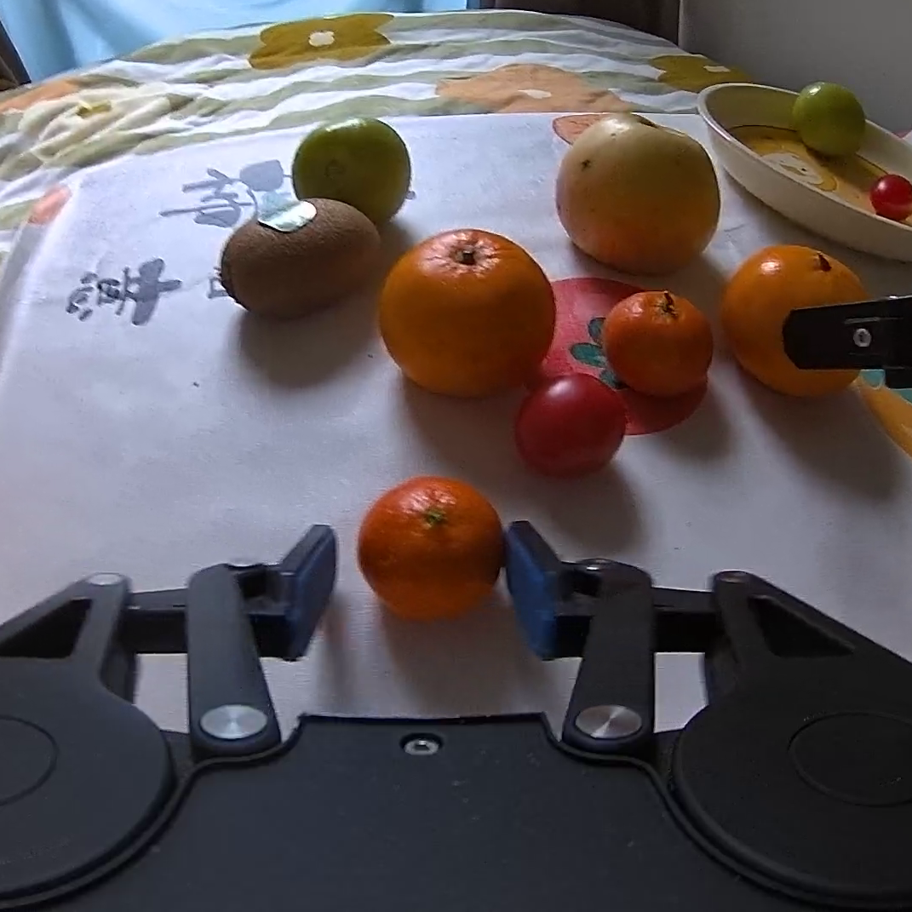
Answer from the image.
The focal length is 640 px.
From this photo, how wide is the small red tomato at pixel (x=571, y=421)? I'd say 3.3 centimetres.
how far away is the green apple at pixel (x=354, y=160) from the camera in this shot Around 25.1 centimetres.
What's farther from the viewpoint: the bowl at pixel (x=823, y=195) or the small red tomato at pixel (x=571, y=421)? That would be the bowl.
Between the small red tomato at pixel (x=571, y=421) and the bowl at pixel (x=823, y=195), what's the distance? Just about 19.9 centimetres.
